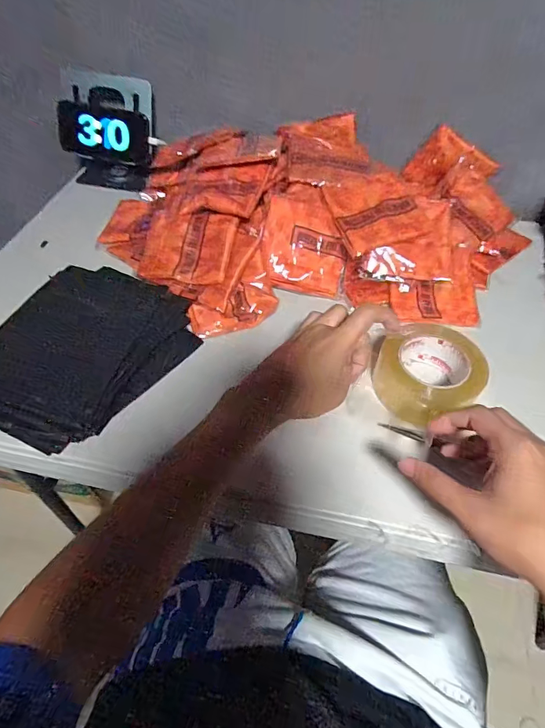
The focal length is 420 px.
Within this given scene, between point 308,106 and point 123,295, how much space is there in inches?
19.56

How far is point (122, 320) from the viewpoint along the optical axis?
1.797ft

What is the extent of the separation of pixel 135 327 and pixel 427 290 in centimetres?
40.9

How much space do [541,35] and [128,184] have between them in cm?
71.2

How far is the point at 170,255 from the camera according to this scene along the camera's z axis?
1.922ft

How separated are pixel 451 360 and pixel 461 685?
13.58 inches

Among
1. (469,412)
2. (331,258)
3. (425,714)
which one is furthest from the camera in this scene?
(331,258)

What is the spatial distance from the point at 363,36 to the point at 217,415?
0.70 m

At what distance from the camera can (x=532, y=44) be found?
645 mm

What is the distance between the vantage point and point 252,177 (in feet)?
2.06

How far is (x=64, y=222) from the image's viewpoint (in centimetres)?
73.8

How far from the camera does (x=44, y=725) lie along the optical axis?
26.7 cm

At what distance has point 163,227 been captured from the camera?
2.009 feet

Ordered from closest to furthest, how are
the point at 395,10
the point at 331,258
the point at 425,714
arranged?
1. the point at 425,714
2. the point at 331,258
3. the point at 395,10

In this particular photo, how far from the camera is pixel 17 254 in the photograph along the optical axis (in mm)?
686

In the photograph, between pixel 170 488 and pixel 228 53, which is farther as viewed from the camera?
pixel 228 53

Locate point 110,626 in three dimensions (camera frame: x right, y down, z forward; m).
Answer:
(-0.122, 0.197, 0.318)

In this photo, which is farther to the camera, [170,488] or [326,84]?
[326,84]

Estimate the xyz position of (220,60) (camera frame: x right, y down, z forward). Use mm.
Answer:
(-89, -516, 719)

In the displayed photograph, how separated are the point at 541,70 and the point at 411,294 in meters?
0.42

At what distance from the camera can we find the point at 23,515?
4.120 ft

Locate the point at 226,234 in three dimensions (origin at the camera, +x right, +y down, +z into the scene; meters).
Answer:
(-0.065, -0.182, 0.591)

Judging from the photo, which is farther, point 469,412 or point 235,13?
point 235,13
